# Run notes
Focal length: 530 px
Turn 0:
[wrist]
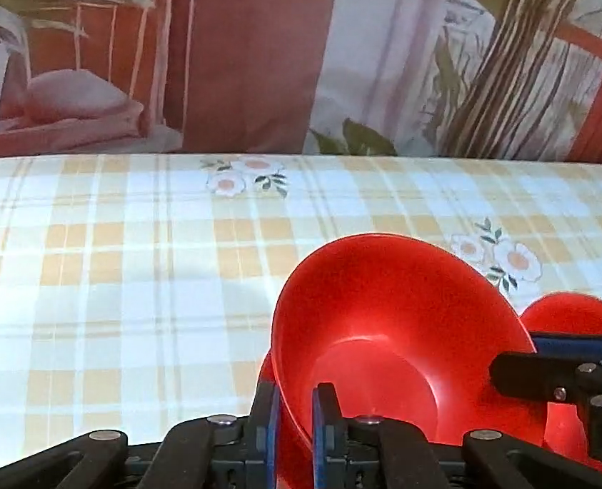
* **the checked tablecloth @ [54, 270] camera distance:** 28.9 cm
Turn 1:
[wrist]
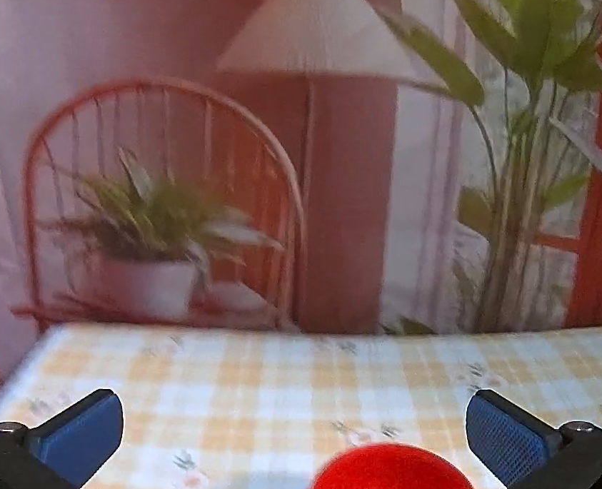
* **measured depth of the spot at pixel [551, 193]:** 67.9 cm
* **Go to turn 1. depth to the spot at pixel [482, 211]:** 69.7 cm
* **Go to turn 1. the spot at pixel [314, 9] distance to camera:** 61.2 cm
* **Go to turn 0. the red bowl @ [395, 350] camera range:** 23.4 cm
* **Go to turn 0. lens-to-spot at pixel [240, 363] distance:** 27.0 cm
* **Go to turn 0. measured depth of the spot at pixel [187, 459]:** 8.5 cm
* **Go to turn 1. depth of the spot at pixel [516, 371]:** 59.3 cm
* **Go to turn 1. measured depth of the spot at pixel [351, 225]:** 71.8 cm
